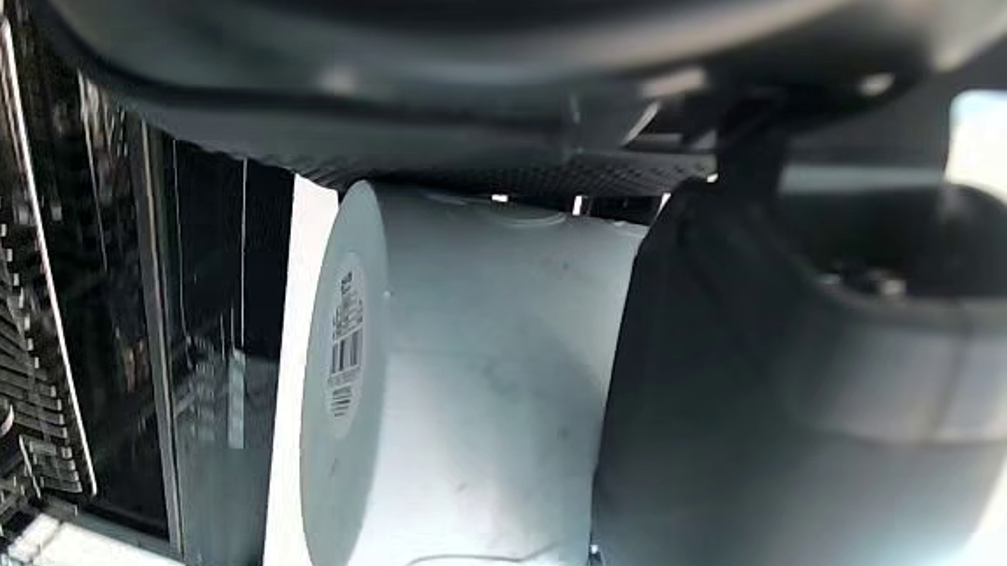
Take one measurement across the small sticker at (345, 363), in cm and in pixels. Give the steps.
Physical size ≈ 2.8 cm
Edges: (342, 435), (351, 255)
Size in pixels = √((351 − 342)² + (435 − 255)²) = 180 px
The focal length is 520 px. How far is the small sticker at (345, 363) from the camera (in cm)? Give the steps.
Depth = focal length × physical size / size in pixels = 520 × 2.8 / 180 = 8.1 cm
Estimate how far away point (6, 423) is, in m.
0.529
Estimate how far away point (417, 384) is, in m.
0.068
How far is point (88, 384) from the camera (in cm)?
49.3
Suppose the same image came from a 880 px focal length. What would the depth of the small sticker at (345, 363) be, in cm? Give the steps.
Depth = focal length × physical size / size in pixels = 880 × 2.8 / 180 = 13.7 cm
